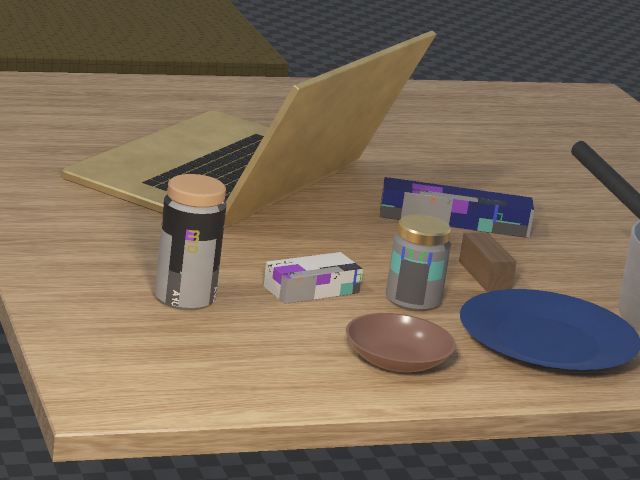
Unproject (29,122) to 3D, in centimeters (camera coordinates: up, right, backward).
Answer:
(15.5, -38.4, -242.3)

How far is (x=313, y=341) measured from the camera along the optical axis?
6.294 feet

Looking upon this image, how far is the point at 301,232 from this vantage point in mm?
2190

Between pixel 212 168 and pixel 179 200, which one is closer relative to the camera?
pixel 179 200

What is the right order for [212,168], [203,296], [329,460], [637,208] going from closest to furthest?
[203,296] → [637,208] → [212,168] → [329,460]

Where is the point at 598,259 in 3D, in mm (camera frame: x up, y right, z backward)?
(-24, 339, -2231)

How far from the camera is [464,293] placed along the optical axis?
2084 millimetres

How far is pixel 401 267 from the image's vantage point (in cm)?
200.3

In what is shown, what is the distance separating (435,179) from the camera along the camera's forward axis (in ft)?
7.934

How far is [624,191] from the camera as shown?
7.106ft

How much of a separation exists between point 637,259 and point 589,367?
18.8cm

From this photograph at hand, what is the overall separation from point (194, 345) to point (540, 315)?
41.0 centimetres

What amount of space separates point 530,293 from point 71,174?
0.586 meters

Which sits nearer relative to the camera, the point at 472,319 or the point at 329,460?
the point at 472,319

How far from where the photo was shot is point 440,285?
2.017 meters

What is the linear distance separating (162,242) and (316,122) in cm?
32.5

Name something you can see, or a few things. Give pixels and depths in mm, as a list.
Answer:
- block (487, 261): 2093 mm
- jar (418, 263): 1993 mm

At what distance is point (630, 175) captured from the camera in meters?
2.532
